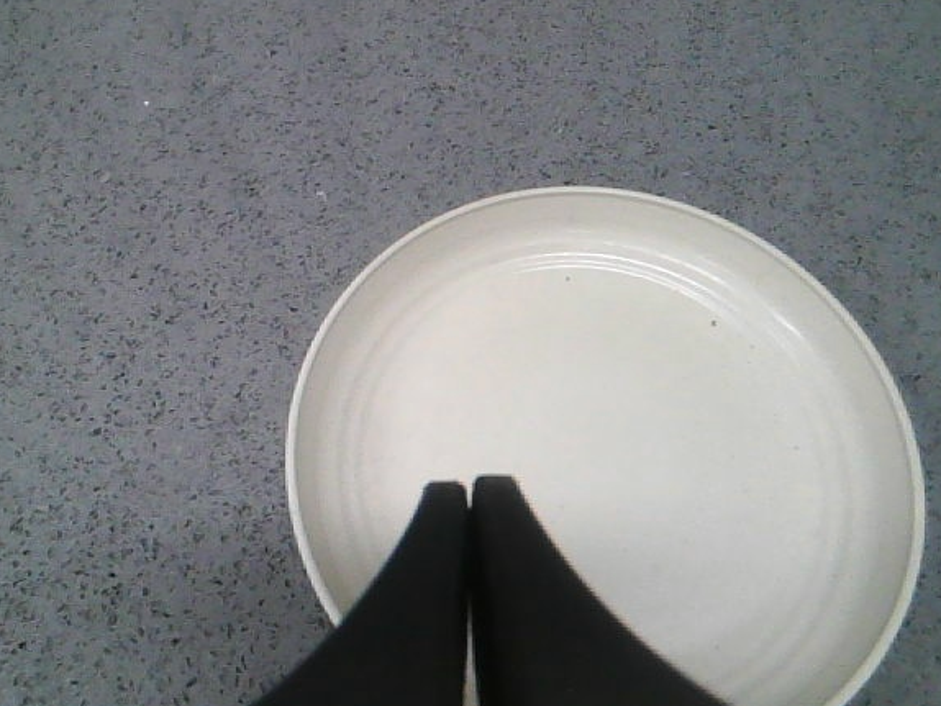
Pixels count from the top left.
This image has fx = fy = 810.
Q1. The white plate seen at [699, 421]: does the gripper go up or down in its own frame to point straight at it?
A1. down

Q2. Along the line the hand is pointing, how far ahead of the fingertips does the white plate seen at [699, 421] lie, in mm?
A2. about 149mm

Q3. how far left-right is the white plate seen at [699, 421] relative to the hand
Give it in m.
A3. right 0.084m

